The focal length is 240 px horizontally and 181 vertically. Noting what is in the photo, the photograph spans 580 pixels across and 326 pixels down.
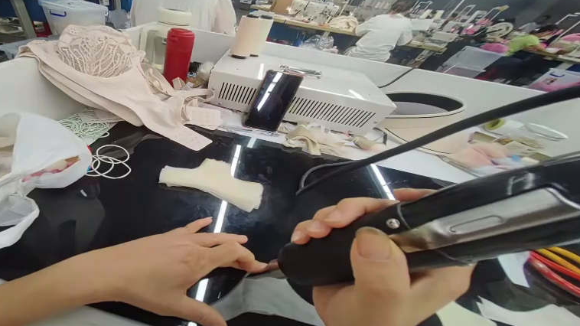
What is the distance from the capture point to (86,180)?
26.8 centimetres

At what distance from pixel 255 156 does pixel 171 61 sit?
386 mm

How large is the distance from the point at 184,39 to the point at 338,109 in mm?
400

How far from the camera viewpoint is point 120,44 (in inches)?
11.89

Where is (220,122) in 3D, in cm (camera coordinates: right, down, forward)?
(-13.8, -11.4, 48.5)

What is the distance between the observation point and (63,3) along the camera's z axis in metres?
1.363

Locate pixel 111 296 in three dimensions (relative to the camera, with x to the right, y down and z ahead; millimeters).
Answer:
(-130, 140, 149)

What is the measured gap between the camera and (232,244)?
0.230 meters

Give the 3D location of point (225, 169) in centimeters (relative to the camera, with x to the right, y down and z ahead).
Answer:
(-9.4, 1.5, 36.1)

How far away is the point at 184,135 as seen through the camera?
40.4 cm

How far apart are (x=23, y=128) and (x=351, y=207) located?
268mm

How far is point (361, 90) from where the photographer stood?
0.655 metres

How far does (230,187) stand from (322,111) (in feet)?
1.167

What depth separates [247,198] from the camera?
33.7cm

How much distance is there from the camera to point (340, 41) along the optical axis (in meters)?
3.314

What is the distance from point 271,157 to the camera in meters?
0.465
